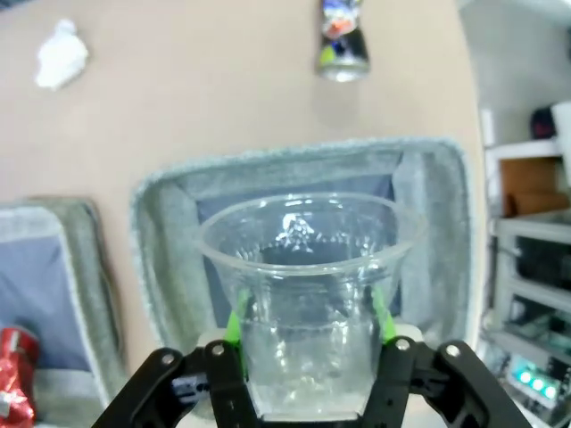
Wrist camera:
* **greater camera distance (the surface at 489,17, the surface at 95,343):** The surface at 489,17
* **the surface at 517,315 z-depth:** 1211 mm
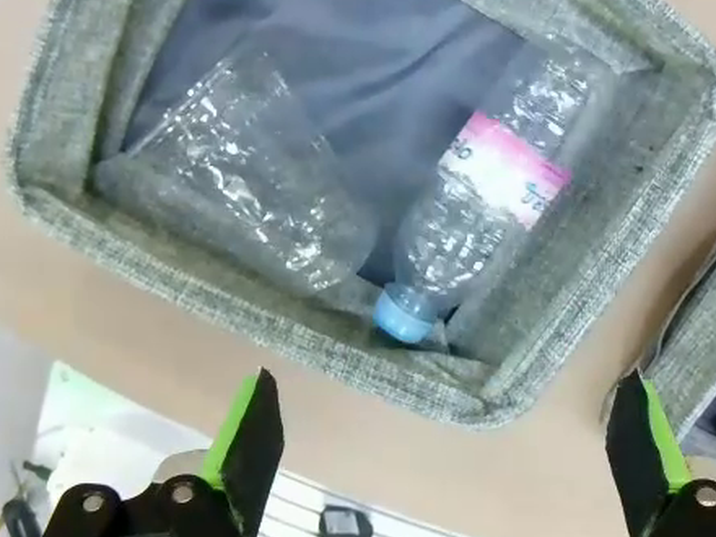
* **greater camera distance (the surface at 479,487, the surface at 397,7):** The surface at 479,487
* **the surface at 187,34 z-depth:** 283 mm
